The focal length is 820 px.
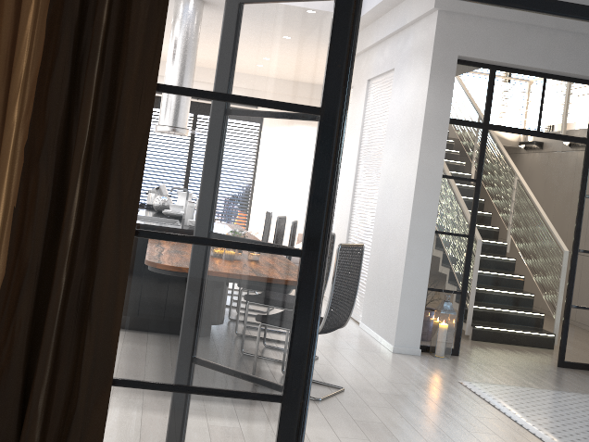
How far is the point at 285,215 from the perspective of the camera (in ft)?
9.64

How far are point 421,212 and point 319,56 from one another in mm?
4590

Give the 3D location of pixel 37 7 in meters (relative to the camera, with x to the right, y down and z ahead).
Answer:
(-0.79, -0.66, 2.47)

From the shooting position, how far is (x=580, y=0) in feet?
10.1

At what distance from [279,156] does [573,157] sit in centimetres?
978

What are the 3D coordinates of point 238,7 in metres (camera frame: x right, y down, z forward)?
(-0.20, -0.75, 2.86)

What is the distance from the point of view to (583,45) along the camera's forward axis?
24.7 feet

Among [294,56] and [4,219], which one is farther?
[294,56]

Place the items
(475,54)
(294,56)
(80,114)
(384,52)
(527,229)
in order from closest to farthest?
(80,114), (294,56), (475,54), (384,52), (527,229)

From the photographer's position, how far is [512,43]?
7404mm

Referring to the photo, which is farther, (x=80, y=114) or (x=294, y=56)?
(x=294, y=56)

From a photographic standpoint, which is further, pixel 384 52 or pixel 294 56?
pixel 384 52

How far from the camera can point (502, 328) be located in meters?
8.77

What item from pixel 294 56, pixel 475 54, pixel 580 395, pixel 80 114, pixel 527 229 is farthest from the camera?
pixel 527 229

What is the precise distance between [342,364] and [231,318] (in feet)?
12.4

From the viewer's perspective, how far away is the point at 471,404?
5.85m

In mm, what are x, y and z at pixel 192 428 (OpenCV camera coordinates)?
(-362, 729, 2930)

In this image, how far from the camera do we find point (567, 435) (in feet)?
17.3

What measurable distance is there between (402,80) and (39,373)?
6259 millimetres

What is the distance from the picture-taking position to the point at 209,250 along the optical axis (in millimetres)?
2901

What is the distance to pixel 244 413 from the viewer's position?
2.96m

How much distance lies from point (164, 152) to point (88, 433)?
3.18 feet

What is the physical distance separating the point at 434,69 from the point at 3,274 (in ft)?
18.0
